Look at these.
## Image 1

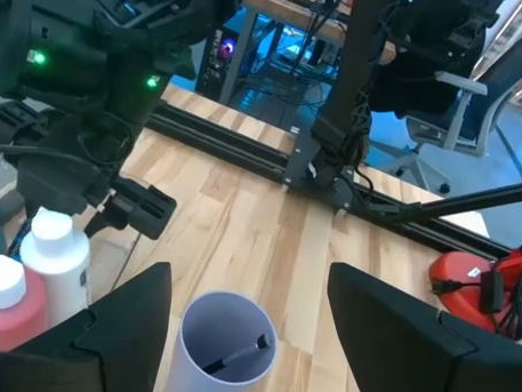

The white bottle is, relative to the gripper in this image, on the left.
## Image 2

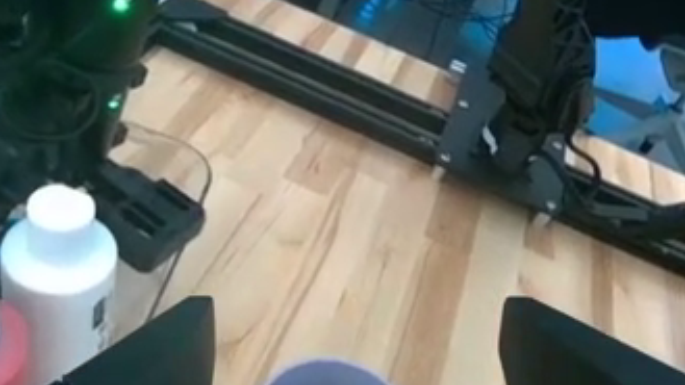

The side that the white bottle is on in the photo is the left.
